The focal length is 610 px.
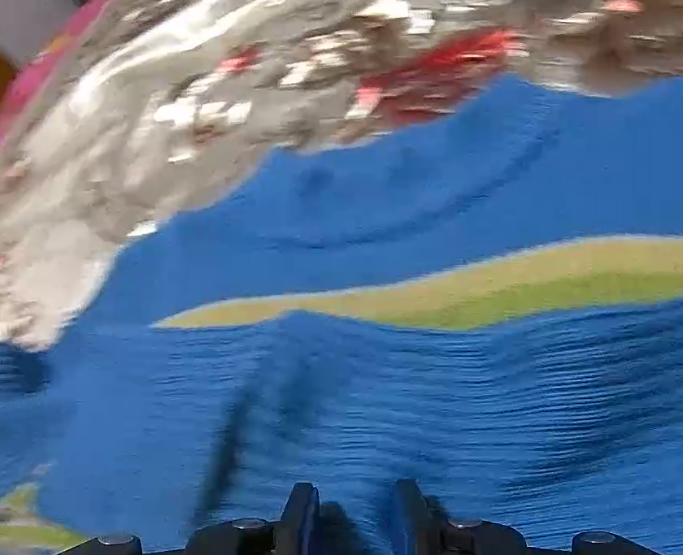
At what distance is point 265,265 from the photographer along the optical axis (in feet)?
0.813

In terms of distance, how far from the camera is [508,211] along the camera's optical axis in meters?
0.199

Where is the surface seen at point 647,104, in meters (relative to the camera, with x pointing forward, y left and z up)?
(0.189, -0.106, 0.064)

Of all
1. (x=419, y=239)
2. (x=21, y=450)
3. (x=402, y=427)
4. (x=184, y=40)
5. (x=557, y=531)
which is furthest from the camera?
(x=184, y=40)

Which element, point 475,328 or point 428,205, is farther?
point 428,205

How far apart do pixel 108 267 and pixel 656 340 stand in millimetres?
292

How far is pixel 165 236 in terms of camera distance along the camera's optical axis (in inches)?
11.81

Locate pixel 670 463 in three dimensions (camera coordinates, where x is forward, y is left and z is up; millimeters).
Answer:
(127, -80, -43)

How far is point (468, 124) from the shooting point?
228 millimetres

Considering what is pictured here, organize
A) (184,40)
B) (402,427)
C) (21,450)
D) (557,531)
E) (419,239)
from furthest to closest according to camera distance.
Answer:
(184,40) → (21,450) → (419,239) → (402,427) → (557,531)

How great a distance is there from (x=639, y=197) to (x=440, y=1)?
0.732 feet

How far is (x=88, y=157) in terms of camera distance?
461mm

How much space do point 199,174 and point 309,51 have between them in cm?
11.1

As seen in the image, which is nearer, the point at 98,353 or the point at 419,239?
the point at 419,239

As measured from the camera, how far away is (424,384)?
0.177 metres

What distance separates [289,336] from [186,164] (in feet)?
0.675

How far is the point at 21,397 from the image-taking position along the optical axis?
279 millimetres

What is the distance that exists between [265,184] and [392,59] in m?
0.111

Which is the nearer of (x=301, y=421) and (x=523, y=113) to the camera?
(x=301, y=421)

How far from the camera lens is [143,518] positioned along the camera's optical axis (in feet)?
0.596

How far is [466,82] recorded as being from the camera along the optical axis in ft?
0.898

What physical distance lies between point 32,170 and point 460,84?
44.6 centimetres

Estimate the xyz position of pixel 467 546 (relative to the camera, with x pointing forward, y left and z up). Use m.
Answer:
(0.090, -0.020, -0.043)
